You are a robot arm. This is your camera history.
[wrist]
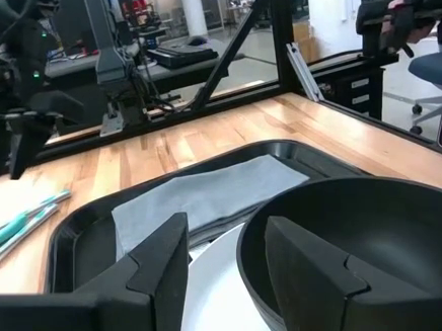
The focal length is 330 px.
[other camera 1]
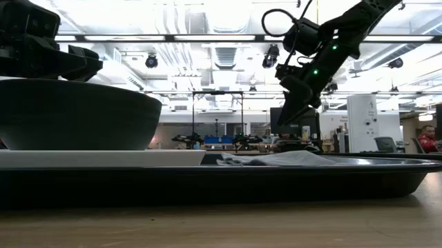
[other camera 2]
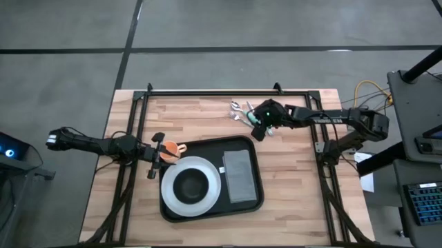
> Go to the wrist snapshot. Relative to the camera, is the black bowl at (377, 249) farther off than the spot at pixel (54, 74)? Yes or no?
no
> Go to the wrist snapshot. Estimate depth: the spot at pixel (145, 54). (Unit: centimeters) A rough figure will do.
approximately 118 centimetres
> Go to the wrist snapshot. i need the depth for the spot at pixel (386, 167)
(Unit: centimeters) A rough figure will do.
approximately 41 centimetres
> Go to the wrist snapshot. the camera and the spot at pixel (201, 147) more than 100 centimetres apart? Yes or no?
no
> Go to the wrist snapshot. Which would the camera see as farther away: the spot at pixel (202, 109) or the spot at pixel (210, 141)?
the spot at pixel (202, 109)
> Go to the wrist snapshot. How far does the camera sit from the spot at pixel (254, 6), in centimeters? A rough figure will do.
approximately 69 centimetres
